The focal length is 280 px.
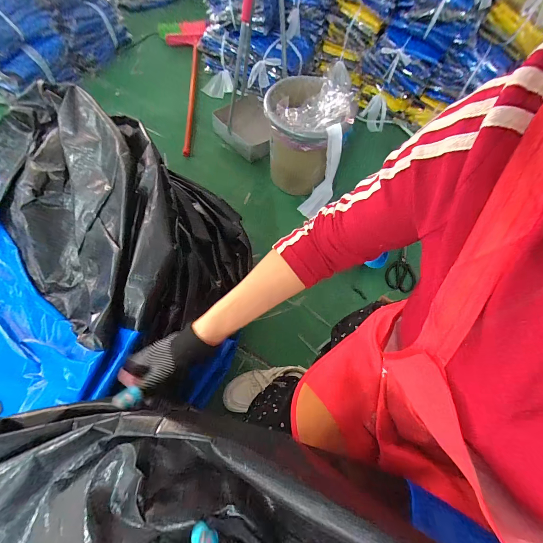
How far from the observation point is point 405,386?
0.304 metres

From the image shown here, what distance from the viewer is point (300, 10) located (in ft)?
4.120

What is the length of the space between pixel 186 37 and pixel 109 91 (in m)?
0.506

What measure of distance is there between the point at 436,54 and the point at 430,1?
198mm

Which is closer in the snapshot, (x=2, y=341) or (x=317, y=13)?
(x=2, y=341)

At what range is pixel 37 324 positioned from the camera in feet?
2.001

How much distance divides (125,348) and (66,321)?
0.243 metres

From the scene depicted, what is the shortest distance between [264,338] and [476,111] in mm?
747

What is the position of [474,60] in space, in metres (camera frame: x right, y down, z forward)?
(0.822, -0.858, 1.136)

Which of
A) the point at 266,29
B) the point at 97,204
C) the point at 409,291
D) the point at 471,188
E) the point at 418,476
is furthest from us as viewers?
the point at 266,29

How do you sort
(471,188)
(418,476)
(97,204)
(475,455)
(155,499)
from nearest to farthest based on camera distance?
(471,188) → (475,455) → (155,499) → (418,476) → (97,204)

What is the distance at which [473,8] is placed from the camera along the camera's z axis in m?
0.948

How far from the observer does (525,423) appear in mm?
195

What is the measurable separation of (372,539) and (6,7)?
1761 mm

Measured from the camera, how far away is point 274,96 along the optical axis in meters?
0.884

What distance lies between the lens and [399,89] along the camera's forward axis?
4.136ft

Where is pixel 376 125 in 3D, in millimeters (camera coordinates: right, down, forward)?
(529, -735, 1413)

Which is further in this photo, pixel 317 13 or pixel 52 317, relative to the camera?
pixel 317 13

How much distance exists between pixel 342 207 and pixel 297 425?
1.004 ft

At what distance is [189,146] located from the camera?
1189mm

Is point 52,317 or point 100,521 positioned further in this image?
point 52,317

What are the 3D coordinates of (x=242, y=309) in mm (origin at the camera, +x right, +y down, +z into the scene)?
(-39, 52, 380)

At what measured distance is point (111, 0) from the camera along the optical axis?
1254 millimetres
